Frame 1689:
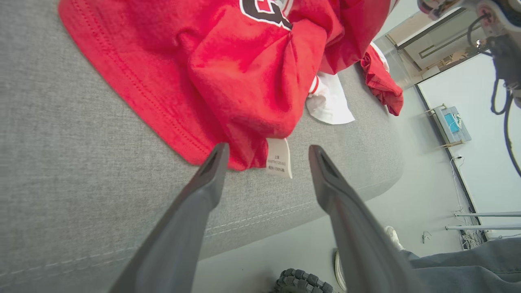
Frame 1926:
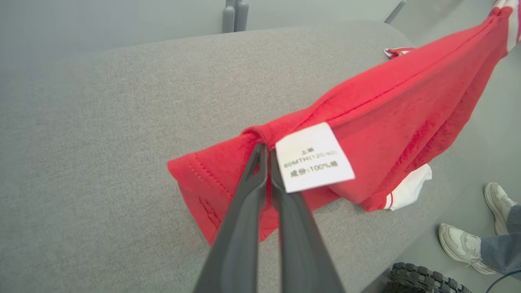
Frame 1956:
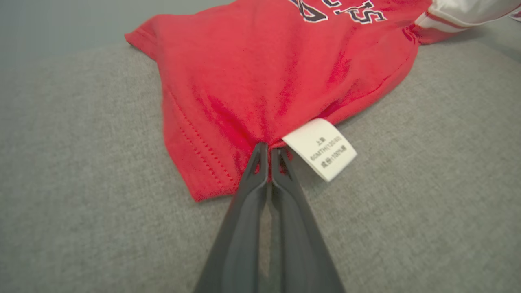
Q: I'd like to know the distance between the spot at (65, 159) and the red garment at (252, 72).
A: 112 millimeters
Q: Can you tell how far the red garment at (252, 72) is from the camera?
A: 124 millimeters
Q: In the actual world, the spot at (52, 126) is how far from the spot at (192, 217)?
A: 105 millimeters
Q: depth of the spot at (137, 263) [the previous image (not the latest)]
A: 199 millimeters
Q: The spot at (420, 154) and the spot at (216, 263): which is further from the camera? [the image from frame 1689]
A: the spot at (420, 154)
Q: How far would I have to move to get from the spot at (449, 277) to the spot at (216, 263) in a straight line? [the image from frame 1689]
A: 674 millimeters
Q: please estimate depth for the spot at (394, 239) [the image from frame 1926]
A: 302 millimeters
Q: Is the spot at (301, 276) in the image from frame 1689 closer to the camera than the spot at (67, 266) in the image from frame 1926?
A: no
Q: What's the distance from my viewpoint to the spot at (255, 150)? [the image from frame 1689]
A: 160 millimeters
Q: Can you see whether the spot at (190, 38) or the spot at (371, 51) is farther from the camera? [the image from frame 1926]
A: the spot at (371, 51)
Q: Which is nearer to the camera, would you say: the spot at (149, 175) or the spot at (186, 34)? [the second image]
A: the spot at (149, 175)
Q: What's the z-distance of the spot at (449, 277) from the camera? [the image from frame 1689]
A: 535 millimeters
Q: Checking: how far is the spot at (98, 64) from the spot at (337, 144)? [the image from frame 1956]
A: 187 millimeters
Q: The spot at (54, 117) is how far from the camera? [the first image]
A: 99 millimeters
